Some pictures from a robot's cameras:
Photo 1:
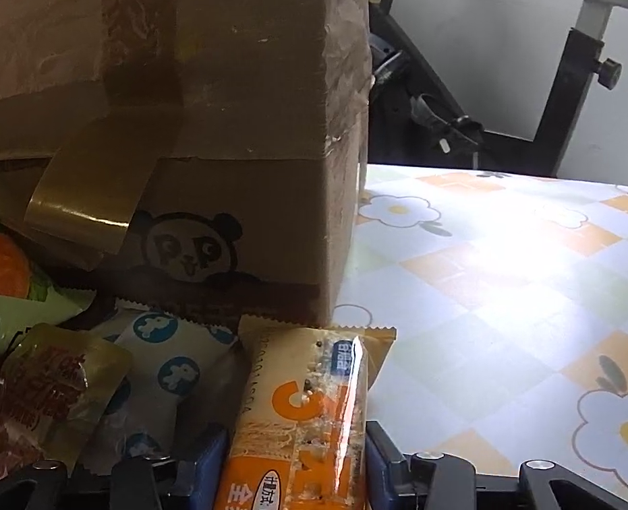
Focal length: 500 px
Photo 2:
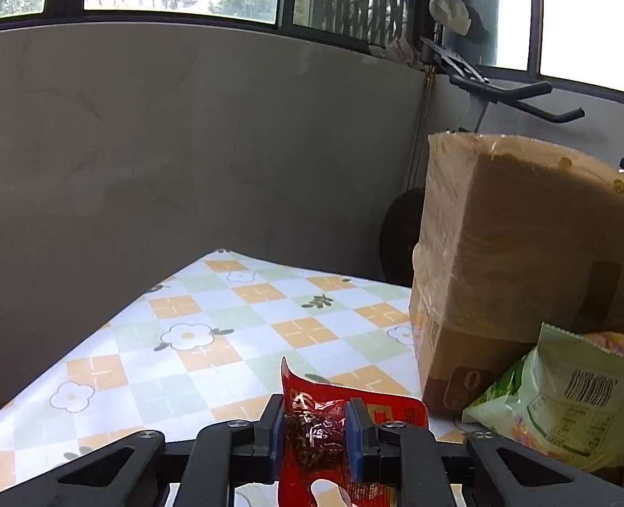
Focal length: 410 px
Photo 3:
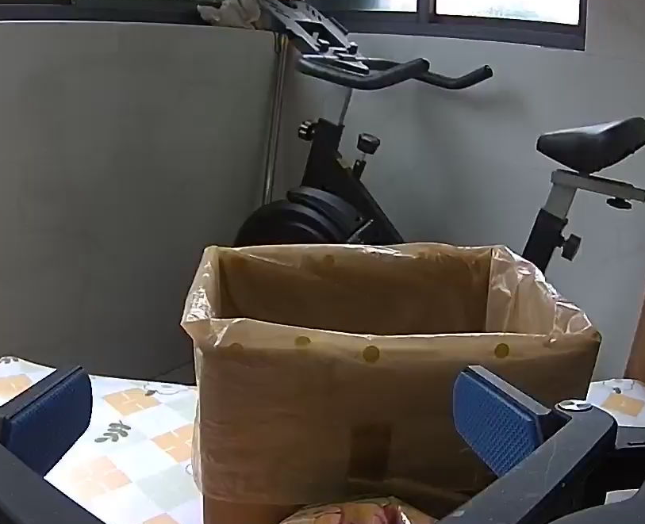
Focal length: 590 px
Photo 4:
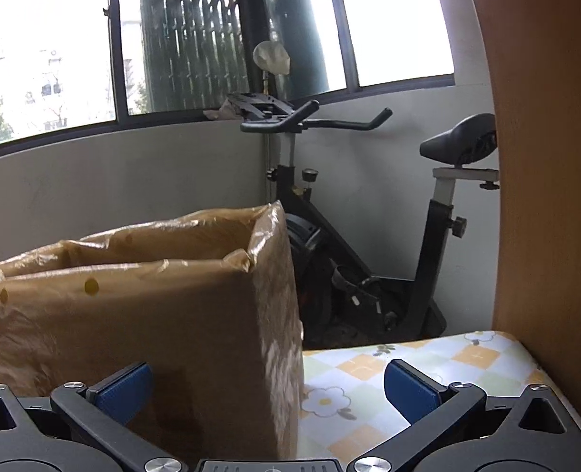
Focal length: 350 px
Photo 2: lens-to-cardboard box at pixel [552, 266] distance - 10.1 in
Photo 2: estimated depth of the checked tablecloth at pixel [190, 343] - 15.8 in
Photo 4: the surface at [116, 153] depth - 48.7 in
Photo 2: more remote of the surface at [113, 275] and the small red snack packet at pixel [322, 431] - the surface at [113, 275]
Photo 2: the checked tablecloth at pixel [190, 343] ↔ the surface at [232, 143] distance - 36.1 in
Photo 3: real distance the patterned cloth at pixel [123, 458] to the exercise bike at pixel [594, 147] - 38.1 in
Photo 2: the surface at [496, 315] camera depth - 10.9 in
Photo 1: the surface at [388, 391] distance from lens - 8.2 in
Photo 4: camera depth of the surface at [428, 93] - 44.7 in
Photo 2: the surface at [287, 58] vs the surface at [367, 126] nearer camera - the surface at [287, 58]
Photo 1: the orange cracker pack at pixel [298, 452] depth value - 4.3 in
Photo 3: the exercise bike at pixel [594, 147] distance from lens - 41.2 in
